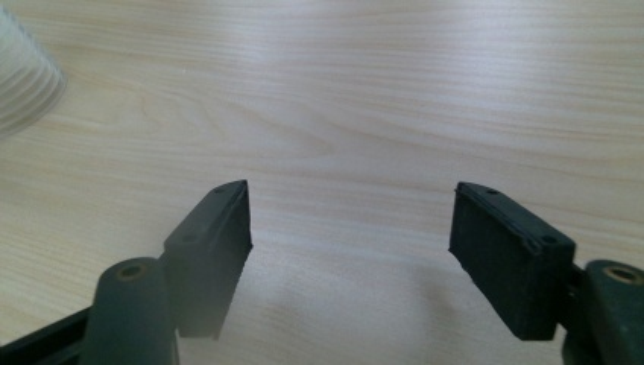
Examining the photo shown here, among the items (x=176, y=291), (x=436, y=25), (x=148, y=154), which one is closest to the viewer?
(x=176, y=291)

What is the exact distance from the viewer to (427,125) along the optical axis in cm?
16.1

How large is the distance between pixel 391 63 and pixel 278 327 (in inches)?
5.91

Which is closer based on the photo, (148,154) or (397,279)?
(397,279)

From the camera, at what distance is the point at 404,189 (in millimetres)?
143

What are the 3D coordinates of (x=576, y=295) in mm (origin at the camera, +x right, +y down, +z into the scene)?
(50, 22, 65)

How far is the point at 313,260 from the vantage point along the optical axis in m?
0.129

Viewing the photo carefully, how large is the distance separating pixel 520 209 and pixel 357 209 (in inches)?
2.72

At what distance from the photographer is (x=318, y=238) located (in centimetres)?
13.4

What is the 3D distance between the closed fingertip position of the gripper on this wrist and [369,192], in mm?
34

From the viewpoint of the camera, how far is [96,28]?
240 mm

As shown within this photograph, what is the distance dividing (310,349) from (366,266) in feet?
0.115

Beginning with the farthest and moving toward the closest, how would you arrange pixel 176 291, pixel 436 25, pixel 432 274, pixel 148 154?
1. pixel 436 25
2. pixel 148 154
3. pixel 432 274
4. pixel 176 291

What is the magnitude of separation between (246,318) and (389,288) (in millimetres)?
53

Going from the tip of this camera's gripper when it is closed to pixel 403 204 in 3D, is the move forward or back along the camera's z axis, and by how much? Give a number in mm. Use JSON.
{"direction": "forward", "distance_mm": 26}

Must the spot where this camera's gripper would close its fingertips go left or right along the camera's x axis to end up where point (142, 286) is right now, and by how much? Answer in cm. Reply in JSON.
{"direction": "left", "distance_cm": 4.1}

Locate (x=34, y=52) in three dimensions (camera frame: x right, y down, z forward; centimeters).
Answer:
(-16.3, -7.4, 18.6)

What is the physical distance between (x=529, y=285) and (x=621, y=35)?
0.199 metres

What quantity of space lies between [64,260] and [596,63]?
27.4cm

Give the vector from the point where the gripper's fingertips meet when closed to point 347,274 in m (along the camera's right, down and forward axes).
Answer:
(0.001, 0.028, 0.013)

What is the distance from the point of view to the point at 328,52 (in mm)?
199

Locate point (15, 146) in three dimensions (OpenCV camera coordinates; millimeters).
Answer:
(-167, -19, 179)

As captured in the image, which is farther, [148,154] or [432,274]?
[148,154]

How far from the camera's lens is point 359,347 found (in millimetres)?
111

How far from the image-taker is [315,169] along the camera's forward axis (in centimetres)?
15.3

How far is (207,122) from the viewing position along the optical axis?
0.176m

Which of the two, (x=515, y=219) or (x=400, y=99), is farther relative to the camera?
(x=400, y=99)
